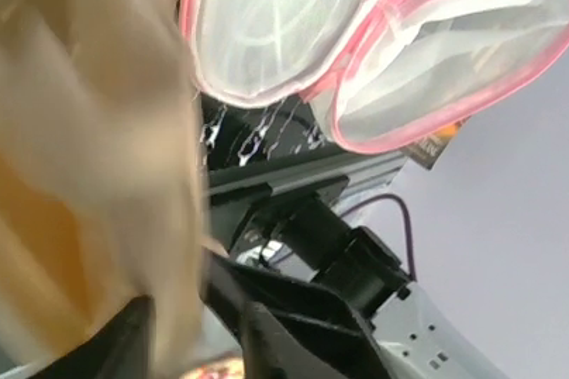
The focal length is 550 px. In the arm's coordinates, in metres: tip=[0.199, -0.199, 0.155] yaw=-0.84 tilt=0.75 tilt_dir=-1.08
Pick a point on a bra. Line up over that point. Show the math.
Bra: at (4, 164)
Where the gripper would land: (168, 267)
Gap right in the image ≈ -0.018 m
Gap up in the image ≈ 0.013 m
Image right, in the arm's axes = (cos(yaw), sin(yaw)) = (cos(-0.84), sin(-0.84)) = (0.667, -0.745)
Image up, in the arm's axes = (-sin(yaw), cos(yaw)) = (0.745, 0.667)
Move = gap right × image right + gap up × image up = -0.018 × (0.667, -0.745) + 0.013 × (0.745, 0.667) = (-0.002, 0.022) m
Goal = tip + move = (0.199, -0.199) + (-0.002, 0.022) = (0.197, -0.177) m
Length of the move = √((-0.002)² + 0.022²) = 0.022 m
Lined up already (within 0.02 m)? 0.022 ≥ 0.02, so no
